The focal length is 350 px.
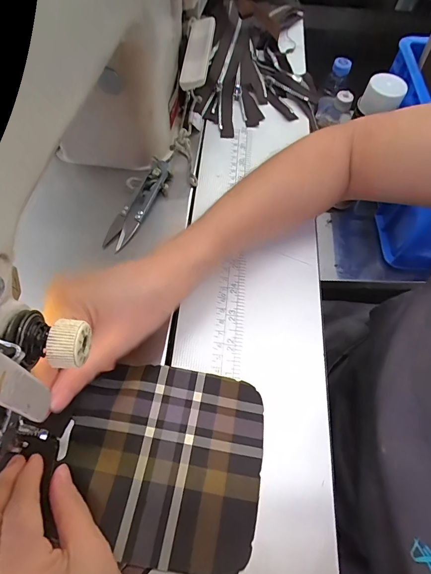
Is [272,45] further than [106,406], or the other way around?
[272,45]

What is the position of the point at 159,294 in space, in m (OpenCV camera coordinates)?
(-0.036, 0.005, 0.227)

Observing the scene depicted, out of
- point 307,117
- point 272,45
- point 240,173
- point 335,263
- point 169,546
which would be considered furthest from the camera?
point 335,263

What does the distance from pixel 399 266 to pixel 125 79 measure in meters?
0.537

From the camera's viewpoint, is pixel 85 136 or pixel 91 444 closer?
pixel 91 444

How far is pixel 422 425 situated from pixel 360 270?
46.0cm

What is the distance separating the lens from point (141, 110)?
0.310 metres

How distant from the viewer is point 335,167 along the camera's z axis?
0.280 metres

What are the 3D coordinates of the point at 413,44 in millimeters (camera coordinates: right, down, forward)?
(349, -428, 617)

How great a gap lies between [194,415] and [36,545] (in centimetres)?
11.2

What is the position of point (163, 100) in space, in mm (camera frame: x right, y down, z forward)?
(-50, -179, 336)

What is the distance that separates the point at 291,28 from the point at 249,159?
0.268m

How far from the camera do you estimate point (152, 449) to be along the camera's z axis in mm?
237

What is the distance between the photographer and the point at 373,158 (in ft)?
0.924

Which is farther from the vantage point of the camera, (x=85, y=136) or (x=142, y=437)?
(x=85, y=136)

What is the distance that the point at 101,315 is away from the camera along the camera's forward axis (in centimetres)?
20.9

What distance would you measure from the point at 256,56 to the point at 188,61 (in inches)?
6.22

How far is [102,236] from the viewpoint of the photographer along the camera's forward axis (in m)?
0.324

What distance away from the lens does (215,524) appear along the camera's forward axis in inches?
8.68

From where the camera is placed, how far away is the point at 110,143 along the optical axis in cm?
32.9

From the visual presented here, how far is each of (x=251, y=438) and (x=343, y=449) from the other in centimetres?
16.6

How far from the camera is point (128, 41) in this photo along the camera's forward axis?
0.254m

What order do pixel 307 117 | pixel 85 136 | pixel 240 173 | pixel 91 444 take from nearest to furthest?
pixel 91 444 → pixel 85 136 → pixel 240 173 → pixel 307 117
